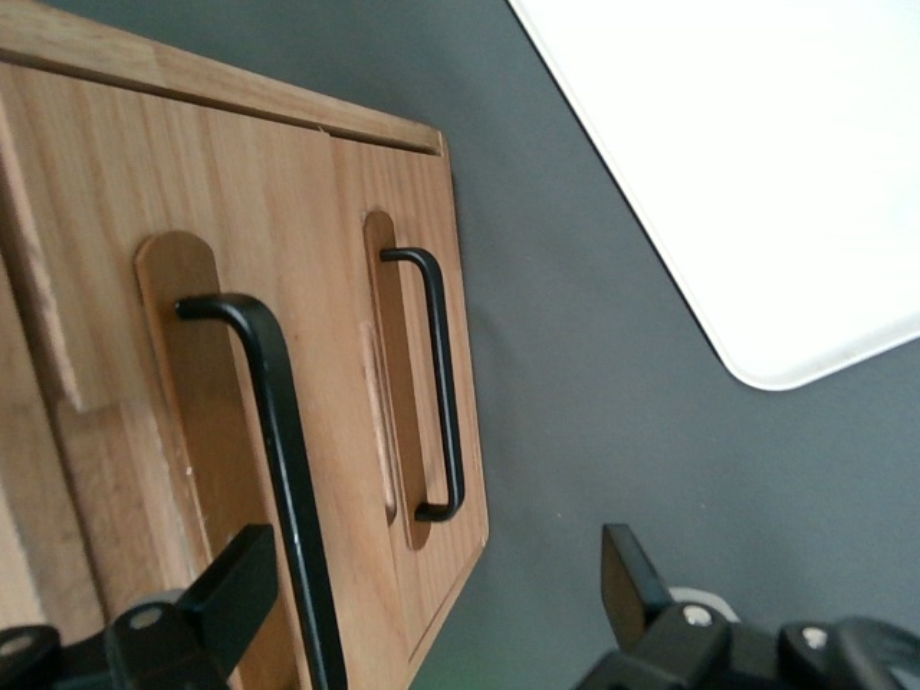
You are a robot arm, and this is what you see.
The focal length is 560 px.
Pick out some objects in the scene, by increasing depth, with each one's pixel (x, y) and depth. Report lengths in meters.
1. wooden cabinet: [111, 141], 0.161 m
2. white board: [768, 151], 0.348 m

